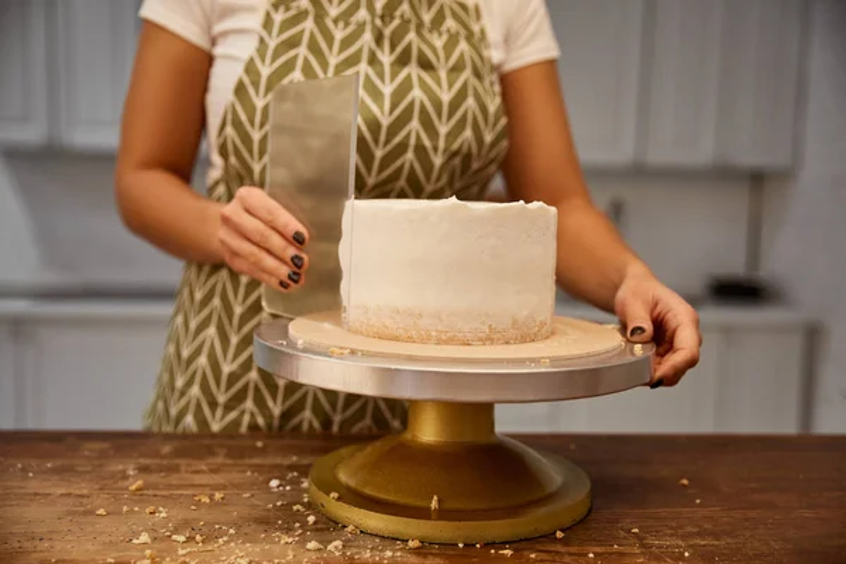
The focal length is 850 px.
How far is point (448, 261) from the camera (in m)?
0.78
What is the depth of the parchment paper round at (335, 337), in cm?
77.1
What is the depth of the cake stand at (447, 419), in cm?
78.0
